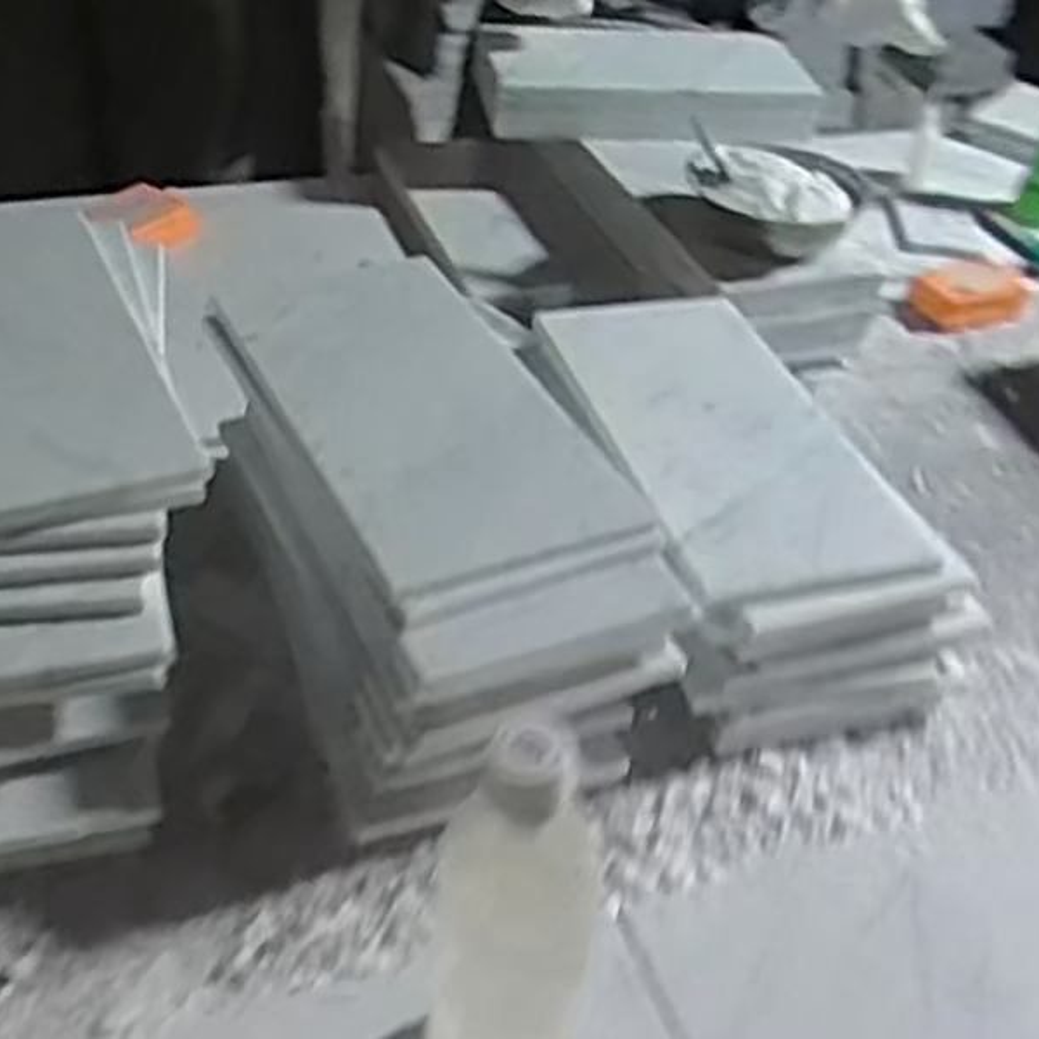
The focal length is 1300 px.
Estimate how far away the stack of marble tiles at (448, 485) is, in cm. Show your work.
Edge pixels: (249, 221), (449, 817)
Real span ~ 36.5 cm
Span in pixels = sqrt((449 - 249)**2 + (817 - 221)**2) = 629 px
Depth = focal length * real span / span in pixels = 1300 * 36.5 / 629 = 75.4 cm
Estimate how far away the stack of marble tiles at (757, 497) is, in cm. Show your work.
Edge pixels: (679, 298), (876, 728)
Real span ~ 30.2 cm
Span in pixels = sqrt((876 - 679)**2 + (728 - 298)**2) = 473 px
Depth = focal length * real span / span in pixels = 1300 * 30.2 / 473 = 83.0 cm
